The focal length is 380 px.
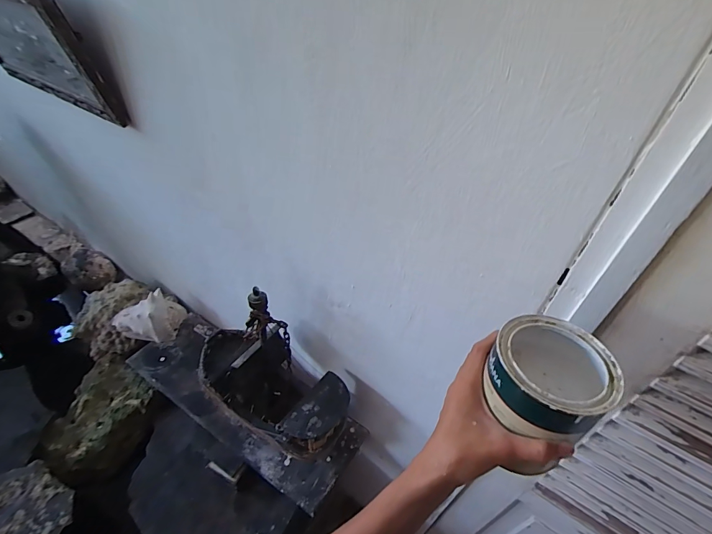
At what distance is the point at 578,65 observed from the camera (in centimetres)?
36.0

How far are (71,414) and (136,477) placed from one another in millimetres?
320

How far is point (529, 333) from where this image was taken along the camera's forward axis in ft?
1.397

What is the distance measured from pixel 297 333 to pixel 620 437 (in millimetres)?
710

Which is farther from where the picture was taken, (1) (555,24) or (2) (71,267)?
(2) (71,267)

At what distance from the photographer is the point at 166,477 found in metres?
1.040

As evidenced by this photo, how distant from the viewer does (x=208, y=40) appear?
62.2cm

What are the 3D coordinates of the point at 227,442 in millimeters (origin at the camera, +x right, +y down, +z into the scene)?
(-351, 478, 1029)

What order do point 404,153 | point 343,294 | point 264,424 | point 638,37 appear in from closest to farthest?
point 638,37
point 404,153
point 343,294
point 264,424

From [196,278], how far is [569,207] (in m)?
1.118

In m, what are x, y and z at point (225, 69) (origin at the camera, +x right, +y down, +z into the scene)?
(-0.223, -0.336, 0.645)

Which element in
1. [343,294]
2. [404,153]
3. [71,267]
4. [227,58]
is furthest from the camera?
[71,267]

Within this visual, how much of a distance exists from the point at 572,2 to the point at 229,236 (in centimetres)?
97.0

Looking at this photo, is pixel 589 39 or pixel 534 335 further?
pixel 534 335

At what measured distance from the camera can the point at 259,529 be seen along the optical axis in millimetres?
947

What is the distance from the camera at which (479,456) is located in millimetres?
346

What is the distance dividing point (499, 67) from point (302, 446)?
2.665ft

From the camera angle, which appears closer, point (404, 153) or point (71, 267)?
point (404, 153)

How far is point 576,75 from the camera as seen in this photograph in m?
0.365

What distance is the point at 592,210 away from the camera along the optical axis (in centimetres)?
42.3

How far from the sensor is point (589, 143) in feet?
1.271

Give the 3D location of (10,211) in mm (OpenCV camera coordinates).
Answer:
(-1793, -289, 1965)

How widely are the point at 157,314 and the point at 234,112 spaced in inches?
28.31
